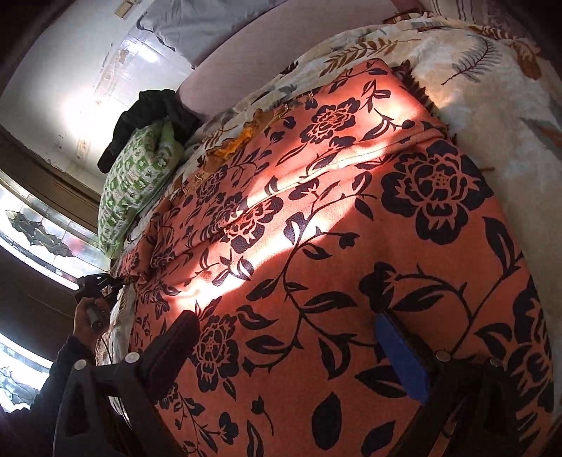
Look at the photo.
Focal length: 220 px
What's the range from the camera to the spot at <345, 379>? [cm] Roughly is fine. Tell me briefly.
Roughly 9cm from the viewpoint.
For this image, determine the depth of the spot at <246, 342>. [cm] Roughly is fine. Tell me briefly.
Roughly 14cm.
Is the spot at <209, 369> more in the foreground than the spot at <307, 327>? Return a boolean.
False
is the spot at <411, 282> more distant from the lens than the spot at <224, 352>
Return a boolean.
False
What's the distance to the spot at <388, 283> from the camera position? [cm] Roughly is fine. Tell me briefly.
11cm.
